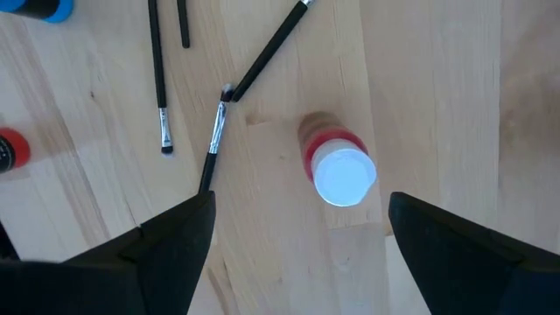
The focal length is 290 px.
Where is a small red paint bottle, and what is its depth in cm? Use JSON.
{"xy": [14, 145], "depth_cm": 21.6}
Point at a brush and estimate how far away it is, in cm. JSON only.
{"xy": [228, 87], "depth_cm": 20.9}
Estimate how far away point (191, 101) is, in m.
0.21
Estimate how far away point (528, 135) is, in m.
0.21
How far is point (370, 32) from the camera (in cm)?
19.8
